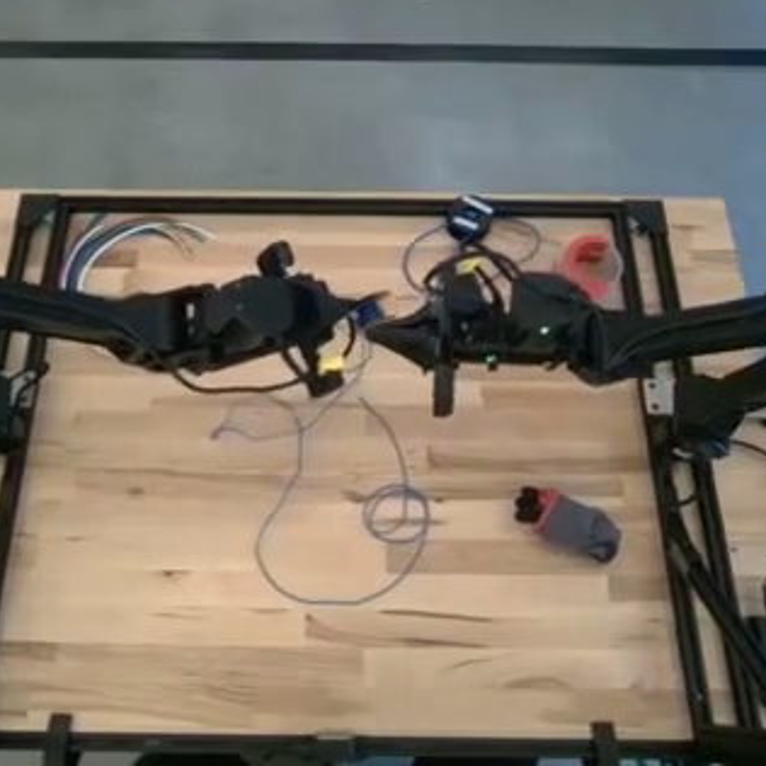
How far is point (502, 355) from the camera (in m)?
0.835
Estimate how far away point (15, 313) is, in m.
0.702
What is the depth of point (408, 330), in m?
0.854
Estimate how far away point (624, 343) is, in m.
0.796
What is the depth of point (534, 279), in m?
0.770
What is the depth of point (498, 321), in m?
0.835
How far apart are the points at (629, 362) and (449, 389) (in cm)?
18.9
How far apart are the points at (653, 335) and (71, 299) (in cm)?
57.7
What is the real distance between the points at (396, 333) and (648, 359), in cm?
26.5
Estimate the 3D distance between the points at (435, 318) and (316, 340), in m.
0.135
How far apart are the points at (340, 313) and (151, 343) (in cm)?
24.2
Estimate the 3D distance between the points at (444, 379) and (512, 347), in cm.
9.3
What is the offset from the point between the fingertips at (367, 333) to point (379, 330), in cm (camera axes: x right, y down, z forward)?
1.3, -0.3, -0.9
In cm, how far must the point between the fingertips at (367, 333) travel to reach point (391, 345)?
3.1
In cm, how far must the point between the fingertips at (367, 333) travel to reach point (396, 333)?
3.6
